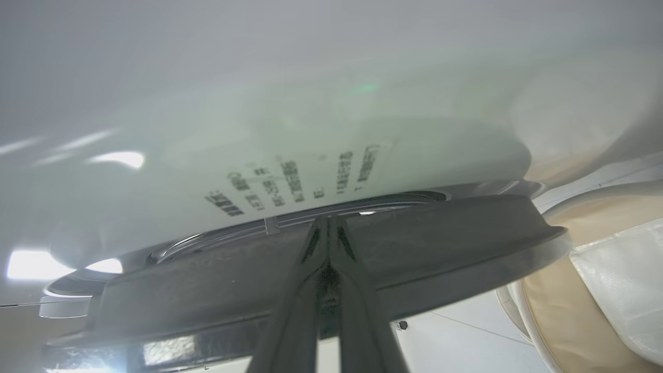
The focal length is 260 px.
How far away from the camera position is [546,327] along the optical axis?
339 millimetres

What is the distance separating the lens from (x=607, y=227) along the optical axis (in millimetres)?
280

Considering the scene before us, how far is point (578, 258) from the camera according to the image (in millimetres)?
339

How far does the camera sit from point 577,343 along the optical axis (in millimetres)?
321

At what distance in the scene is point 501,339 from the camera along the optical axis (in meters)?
0.737

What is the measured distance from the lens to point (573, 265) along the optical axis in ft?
1.136

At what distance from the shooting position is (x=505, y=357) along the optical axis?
72.4cm

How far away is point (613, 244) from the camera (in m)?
0.305

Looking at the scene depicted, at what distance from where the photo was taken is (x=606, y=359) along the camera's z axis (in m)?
0.302
